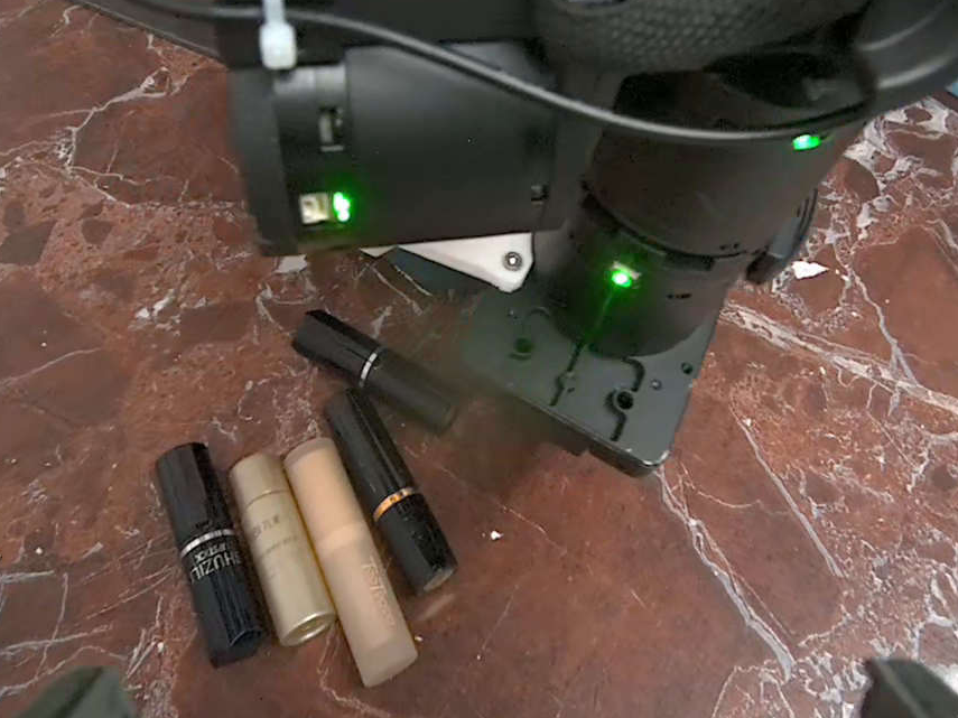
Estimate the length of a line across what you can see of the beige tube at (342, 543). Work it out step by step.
Actual size: about 8.4 cm
Endpoints: (305, 443), (393, 675)
Apparent size = sqrt((393 - 305)^2 + (675 - 443)^2) = 248 px
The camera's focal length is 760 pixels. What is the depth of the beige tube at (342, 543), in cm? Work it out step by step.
Distance = focal length * actual size / apparent size = 760 * 8.4 / 248 = 25.7 cm
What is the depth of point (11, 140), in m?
0.403
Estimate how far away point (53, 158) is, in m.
0.396
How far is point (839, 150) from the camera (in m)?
0.142
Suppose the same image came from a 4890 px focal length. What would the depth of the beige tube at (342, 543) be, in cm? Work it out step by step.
Distance = focal length * actual size / apparent size = 4890 * 8.4 / 248 = 165.6 cm
